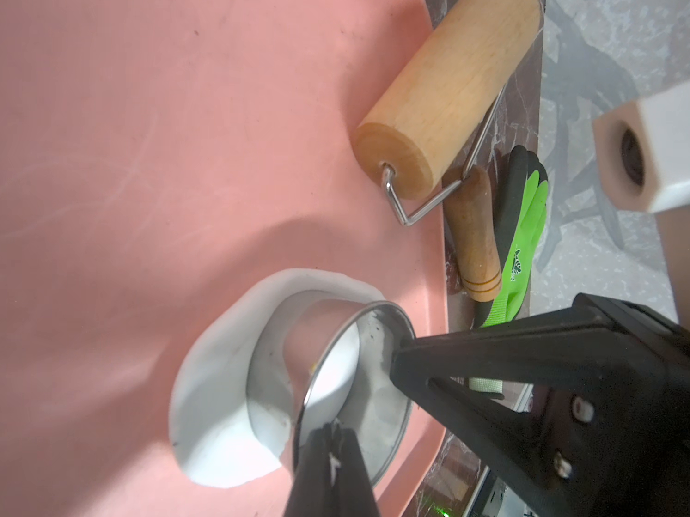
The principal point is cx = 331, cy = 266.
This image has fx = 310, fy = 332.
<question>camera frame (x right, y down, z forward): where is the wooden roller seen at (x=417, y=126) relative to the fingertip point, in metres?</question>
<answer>(0.032, -0.100, 0.019)</answer>
